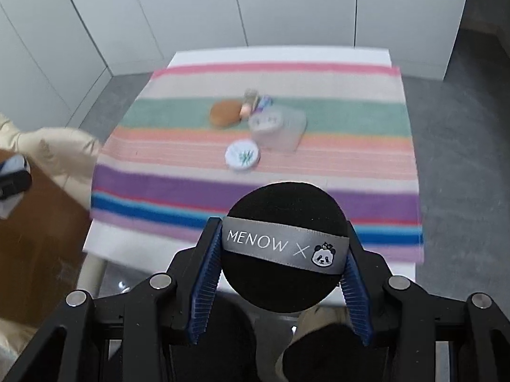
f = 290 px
width across the black powder puff at pixel x=284, y=288 = 1.8 in
viewer distance to the black powder puff at pixel x=284, y=288 = 3.9 in
